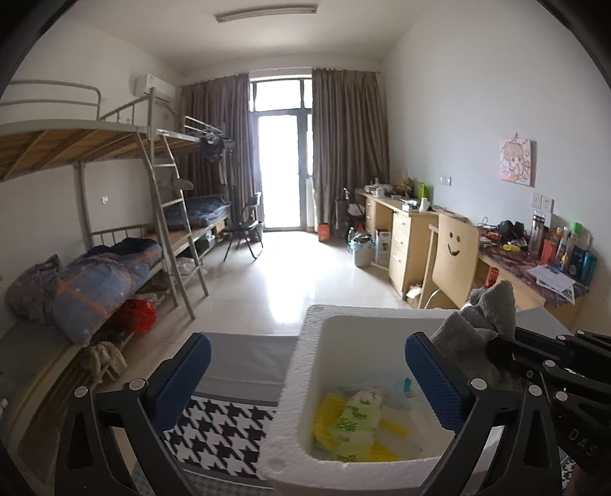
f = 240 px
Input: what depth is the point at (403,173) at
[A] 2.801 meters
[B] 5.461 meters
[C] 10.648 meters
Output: [A] 2.801 meters
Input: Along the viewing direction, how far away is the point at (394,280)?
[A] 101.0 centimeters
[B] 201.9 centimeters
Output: [B] 201.9 centimeters
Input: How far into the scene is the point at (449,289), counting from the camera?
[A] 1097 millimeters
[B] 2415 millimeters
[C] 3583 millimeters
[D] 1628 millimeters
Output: [A] 1097 millimeters
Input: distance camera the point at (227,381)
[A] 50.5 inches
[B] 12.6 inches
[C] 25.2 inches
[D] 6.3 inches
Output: [B] 12.6 inches
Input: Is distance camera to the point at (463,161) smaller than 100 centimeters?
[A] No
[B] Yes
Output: [A] No
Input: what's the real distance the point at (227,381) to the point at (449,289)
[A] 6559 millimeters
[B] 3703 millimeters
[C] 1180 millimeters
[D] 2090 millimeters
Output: [C] 1180 millimeters
